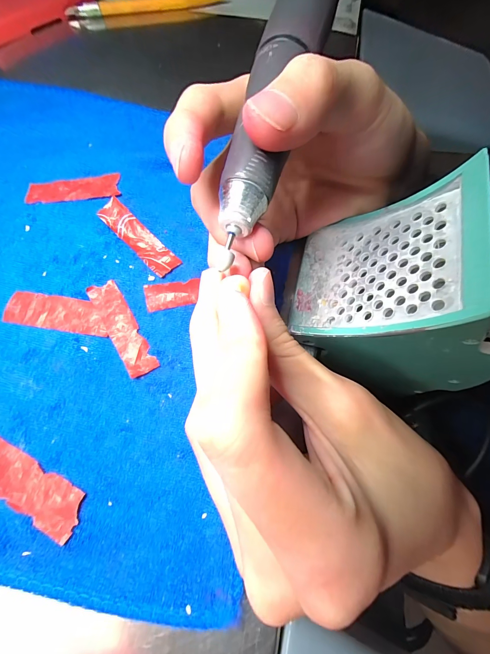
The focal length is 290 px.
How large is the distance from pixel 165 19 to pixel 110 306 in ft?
0.96

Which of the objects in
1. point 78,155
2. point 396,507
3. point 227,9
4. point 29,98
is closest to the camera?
point 396,507

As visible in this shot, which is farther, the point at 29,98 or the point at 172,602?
the point at 29,98

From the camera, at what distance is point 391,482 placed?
0.309 feet

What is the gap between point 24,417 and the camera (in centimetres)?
14.4

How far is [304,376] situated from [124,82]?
383 millimetres

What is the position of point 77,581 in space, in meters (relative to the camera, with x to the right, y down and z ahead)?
(-0.072, 0.108, 0.124)

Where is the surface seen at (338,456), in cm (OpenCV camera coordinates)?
(3.0, 4.1, 9.3)

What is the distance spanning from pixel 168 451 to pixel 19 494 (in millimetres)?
67

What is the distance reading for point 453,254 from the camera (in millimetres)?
121

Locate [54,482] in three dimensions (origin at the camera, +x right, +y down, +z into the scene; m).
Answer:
(-0.088, 0.072, 0.135)

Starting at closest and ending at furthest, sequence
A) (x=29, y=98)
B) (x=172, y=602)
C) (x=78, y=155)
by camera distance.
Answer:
(x=172, y=602) < (x=78, y=155) < (x=29, y=98)

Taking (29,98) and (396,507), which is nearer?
(396,507)

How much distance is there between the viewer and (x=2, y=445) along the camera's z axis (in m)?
0.14

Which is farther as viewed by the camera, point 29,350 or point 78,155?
point 78,155

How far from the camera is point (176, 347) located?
0.16m

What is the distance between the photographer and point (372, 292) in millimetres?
145

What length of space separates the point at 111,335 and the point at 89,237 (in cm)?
6.8

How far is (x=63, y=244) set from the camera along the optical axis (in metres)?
0.18

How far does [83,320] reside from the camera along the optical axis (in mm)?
161

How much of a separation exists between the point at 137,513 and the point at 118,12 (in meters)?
0.39

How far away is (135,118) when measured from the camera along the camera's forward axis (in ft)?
0.70

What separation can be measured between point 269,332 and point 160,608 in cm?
12.5
